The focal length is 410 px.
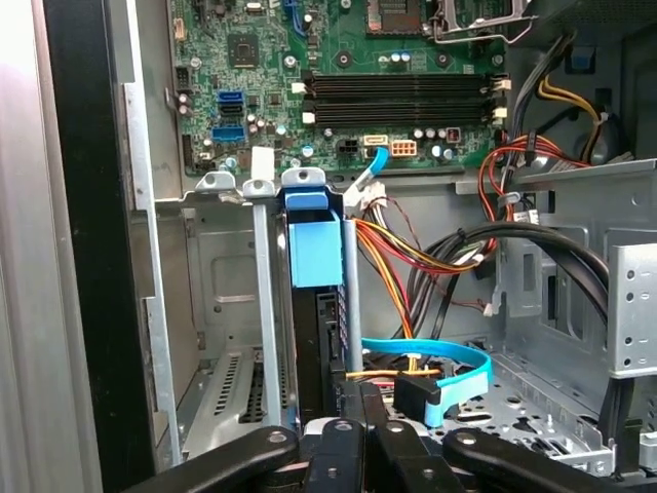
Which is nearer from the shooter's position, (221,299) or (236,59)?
(236,59)

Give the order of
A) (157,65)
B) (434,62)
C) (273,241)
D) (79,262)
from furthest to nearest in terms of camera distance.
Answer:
1. (434,62)
2. (157,65)
3. (273,241)
4. (79,262)

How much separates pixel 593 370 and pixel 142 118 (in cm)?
27.3

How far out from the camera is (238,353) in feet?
1.02

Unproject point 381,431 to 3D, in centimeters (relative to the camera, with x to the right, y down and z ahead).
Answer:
(1.5, 5.0, 11.2)

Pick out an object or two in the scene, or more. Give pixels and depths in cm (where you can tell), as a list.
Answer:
- blue ribbon cable [464,387]
- disk [326,340]: 17.4 cm

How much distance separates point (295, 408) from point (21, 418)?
267 millimetres

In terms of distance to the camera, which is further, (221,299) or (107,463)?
(221,299)

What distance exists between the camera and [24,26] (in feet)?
0.94

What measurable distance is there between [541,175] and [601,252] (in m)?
0.07

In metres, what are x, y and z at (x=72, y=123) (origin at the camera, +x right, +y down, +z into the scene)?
(-0.086, -0.043, 0.134)

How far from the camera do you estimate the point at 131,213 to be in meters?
0.14

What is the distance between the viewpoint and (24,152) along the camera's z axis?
294 mm

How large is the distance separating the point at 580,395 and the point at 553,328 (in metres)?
0.05

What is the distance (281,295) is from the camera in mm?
175

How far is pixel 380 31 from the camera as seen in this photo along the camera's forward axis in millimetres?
296

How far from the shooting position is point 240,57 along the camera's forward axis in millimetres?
288

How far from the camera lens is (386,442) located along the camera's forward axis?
105mm
